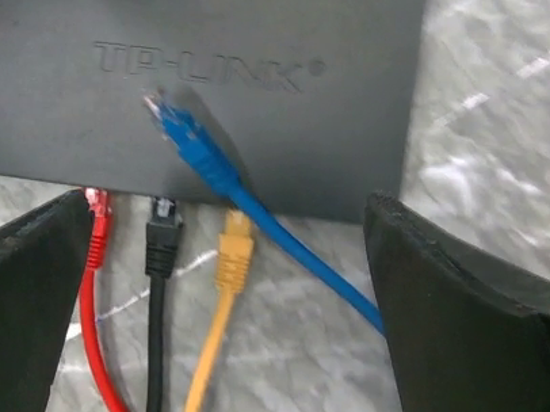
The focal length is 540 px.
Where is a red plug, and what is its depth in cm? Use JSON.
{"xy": [104, 205], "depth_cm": 20.9}
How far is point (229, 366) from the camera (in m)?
0.222
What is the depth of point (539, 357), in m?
0.060
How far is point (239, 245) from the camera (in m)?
0.203
